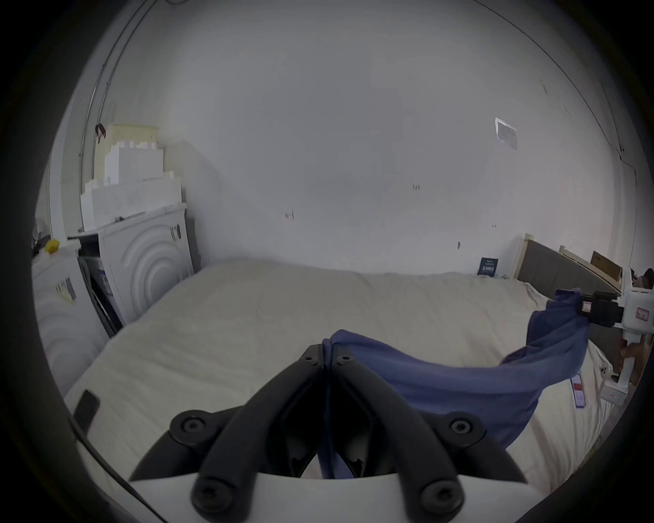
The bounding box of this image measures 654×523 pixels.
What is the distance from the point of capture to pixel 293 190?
3.021 ft

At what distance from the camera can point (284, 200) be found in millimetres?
942

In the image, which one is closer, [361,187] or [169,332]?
[169,332]

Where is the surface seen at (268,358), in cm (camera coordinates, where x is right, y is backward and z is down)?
(-14.9, -43.7, 24.2)

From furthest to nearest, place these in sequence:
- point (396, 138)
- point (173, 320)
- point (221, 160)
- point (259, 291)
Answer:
point (221, 160) → point (396, 138) → point (259, 291) → point (173, 320)

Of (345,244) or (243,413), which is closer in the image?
(243,413)

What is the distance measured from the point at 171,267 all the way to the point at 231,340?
0.638m

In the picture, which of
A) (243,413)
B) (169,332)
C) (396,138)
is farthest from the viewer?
(396,138)

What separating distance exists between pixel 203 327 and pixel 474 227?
140.0 centimetres

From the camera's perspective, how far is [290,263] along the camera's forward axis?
105.8 centimetres

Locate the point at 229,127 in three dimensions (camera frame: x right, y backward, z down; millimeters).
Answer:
(-527, -792, -729)

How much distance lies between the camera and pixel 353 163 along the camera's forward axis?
0.859 metres

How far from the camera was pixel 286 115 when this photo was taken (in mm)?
772

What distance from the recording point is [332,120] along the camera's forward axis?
0.777m

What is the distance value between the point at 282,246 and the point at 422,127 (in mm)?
989

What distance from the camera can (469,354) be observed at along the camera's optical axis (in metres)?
0.436

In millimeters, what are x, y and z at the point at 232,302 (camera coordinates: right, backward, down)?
(-344, -636, 146)

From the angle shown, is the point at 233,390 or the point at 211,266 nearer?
the point at 233,390

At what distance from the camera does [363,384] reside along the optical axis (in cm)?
6.9

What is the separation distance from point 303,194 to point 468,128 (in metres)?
1.030

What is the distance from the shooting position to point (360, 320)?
0.611 meters

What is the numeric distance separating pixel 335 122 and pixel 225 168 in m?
0.627

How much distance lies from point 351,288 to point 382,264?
0.310 metres
